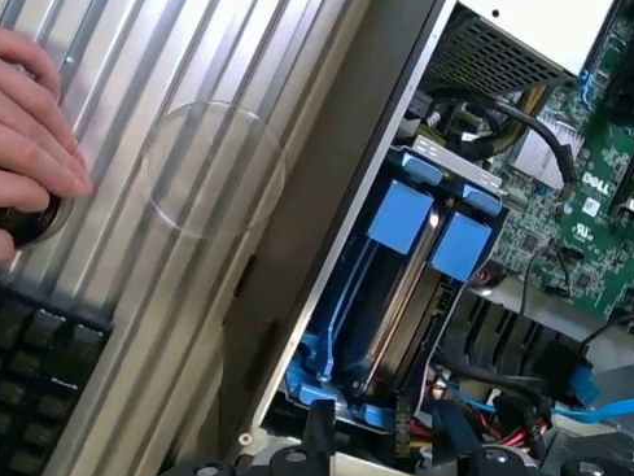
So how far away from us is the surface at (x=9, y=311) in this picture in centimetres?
About 31.4 cm
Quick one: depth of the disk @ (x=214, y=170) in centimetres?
About 35.4 cm
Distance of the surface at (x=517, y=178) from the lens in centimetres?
About 36.8 cm
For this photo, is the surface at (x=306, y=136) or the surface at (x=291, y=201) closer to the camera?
The surface at (x=291, y=201)
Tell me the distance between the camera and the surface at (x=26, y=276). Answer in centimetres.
About 34.4 cm
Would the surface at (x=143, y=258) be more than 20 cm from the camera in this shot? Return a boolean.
True
